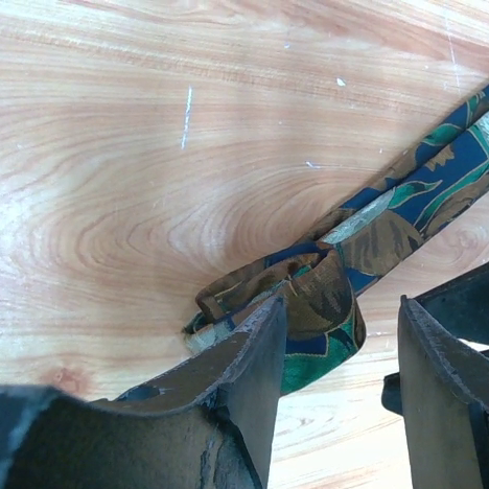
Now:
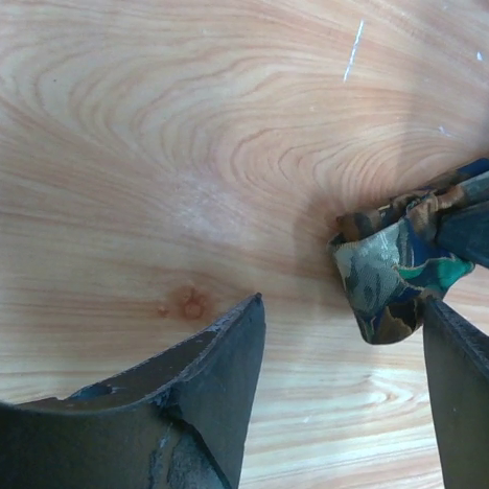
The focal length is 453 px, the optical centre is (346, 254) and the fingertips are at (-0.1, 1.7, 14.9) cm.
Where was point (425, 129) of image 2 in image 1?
[290, 168]
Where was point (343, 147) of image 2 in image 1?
[196, 209]
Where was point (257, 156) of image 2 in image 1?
[103, 240]
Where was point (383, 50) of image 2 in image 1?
[222, 108]
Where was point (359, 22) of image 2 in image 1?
[187, 90]
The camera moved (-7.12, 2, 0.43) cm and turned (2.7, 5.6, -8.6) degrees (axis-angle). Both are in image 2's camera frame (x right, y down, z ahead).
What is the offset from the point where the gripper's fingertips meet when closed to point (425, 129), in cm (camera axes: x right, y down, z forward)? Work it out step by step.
Match in image 1: (290, 168)
Lens distortion: small
With the camera's turn undone = (290, 168) rotated by (-2.7, -5.6, 8.6) degrees = (257, 178)
Shift in x = 257 - 425 = -168 px
Pixels from centre = 257 - 346 = -89 px
Depth = (focal length × move right - pixels from centre × move ahead) / shift = (453 × (-7.12) - (-89) × 0.43) / (-168) = (-3225.36 - (-38.27)) / (-168) = -3187.09 / (-168) = 19.0 cm
Right of the camera = (x - centre x) × depth / focal length = (425 - 346) × 19.0 / 453 = 3.3 cm
Down from the camera = (y - centre y) × depth / focal length = (129 - 254) × 19.0 / 453 = -5.2 cm
Offset = (right, down, depth) - fingertips = (3.3, -5.2, 19.0) - (-0.1, 1.7, 14.9) = (3.4, -6.9, 4.1) cm
Would closing now pinch that exact spot? no
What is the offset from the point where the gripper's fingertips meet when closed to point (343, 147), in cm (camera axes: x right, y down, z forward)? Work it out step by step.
Match in image 1: (196, 209)
Lens distortion: small
With the camera's turn undone = (196, 209) rotated by (-2.7, -5.6, 8.6) degrees = (153, 203)
Shift in x = 153 - 343 = -190 px
Pixels from centre = 153 - 346 = -193 px
Depth = (focal length × move right - pixels from centre × move ahead) / shift = (453 × (-7.12) - (-193) × 0.43) / (-190) = (-3225.36 - (-82.99)) / (-190) = -3142.37 / (-190) = 16.5 cm
Right of the camera = (x - centre x) × depth / focal length = (343 - 346) × 16.5 / 453 = -0.1 cm
Down from the camera = (y - centre y) × depth / focal length = (147 - 254) × 16.5 / 453 = -3.9 cm
Offset = (right, down, depth) - fingertips = (-0.1, -3.9, 16.5) - (-0.1, 1.7, 14.9) = (0.0, -5.6, 1.6) cm
Would closing now pinch that exact spot? no
